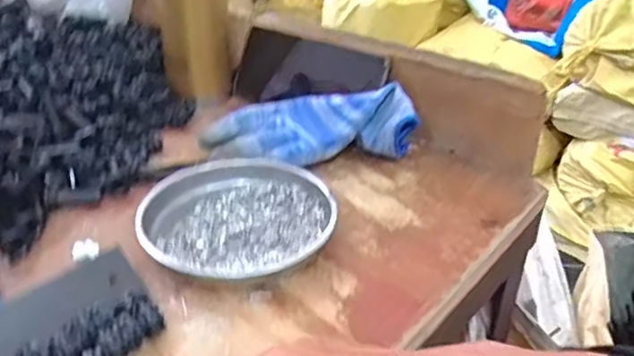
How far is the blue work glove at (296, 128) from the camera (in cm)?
49.2
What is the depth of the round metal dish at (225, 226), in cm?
41.6
